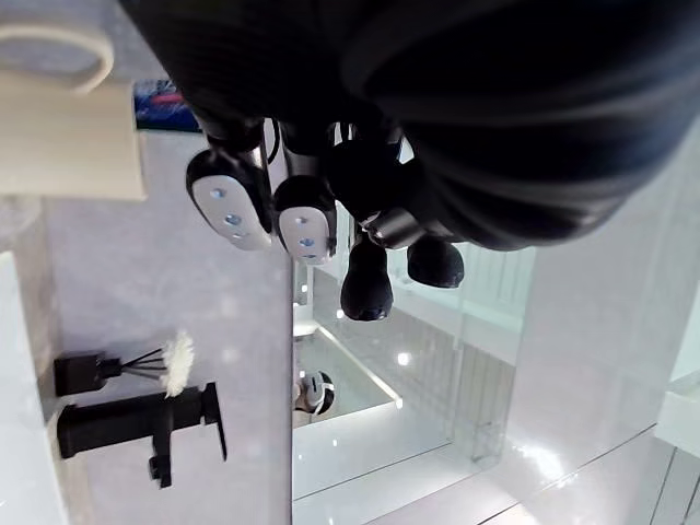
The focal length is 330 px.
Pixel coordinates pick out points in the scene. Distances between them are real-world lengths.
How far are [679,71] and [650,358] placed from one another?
1369mm

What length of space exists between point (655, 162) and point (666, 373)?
1.50 meters

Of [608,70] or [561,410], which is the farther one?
[561,410]

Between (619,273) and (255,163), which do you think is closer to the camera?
(255,163)

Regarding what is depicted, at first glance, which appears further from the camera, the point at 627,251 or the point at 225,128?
the point at 627,251

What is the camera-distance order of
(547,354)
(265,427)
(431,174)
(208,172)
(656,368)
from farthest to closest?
(656,368) > (547,354) > (265,427) > (208,172) > (431,174)

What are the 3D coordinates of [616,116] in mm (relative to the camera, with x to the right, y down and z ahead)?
(36, -23, 47)

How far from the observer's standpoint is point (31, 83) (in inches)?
6.42

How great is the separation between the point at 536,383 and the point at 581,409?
0.753 feet

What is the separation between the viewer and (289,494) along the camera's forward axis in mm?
561

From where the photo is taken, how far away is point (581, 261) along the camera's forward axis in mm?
830

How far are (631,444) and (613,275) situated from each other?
26.05 inches

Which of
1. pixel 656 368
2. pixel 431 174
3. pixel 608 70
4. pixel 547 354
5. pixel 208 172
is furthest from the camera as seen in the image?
pixel 656 368

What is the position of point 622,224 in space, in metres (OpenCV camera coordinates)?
(0.679, -0.132, 0.863)

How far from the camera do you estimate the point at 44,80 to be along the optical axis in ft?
0.55

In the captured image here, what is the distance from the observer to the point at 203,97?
2.78 inches

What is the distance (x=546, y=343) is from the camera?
838mm

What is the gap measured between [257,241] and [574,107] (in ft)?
0.34

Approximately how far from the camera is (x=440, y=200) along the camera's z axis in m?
0.07

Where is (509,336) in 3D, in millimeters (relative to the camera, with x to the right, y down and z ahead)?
(370, 154, 833)

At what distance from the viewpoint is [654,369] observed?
1.08 m

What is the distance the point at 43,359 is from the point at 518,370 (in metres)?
0.88

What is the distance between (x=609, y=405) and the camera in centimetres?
101.1
